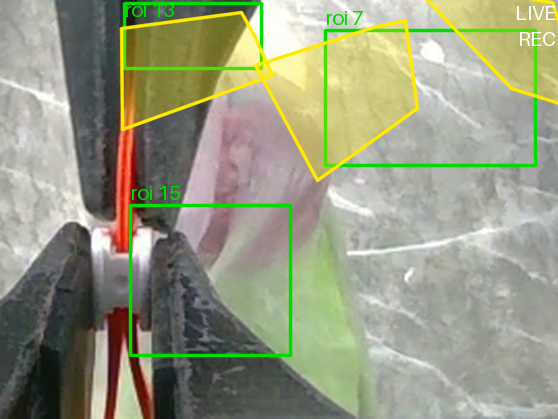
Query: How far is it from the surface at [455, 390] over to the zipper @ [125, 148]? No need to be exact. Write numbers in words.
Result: Twenty-seven centimetres.
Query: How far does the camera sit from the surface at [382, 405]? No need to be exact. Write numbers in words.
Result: Thirty-eight centimetres.
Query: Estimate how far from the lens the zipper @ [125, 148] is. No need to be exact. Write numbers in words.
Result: Thirteen centimetres.
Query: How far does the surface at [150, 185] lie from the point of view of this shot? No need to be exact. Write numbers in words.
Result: Thirteen centimetres.
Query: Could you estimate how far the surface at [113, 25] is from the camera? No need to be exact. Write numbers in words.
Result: Twelve centimetres.
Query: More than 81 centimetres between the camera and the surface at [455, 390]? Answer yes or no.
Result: No.
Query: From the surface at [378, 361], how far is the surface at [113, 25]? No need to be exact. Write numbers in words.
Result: Twenty-eight centimetres.
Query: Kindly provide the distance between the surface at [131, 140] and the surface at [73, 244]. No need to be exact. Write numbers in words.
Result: Two centimetres.
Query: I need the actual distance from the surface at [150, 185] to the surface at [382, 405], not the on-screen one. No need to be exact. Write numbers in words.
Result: Twenty-six centimetres.
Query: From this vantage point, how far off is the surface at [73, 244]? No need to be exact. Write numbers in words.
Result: Thirteen centimetres.
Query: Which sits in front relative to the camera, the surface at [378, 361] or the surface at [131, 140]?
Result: The surface at [131, 140].
